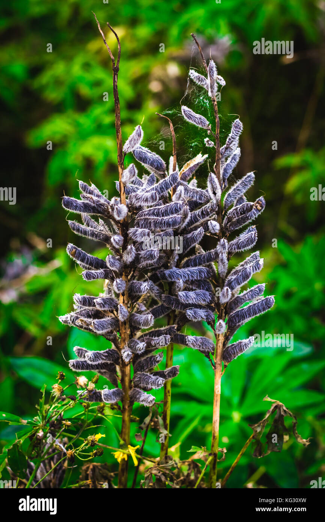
(1) Can you see whether the green leaf seen at column 38, row 370 or the furry seed pod seen at column 184, row 274 is farther from the camera?
Solution: The green leaf
(2) Estimate the furry seed pod seen at column 184, row 274's real width, not how big it looks in the image.
Solution: Around 0.3 in
(3) How much does the furry seed pod seen at column 184, row 274 measure along its longest side?
Solution: Around 1.5 in
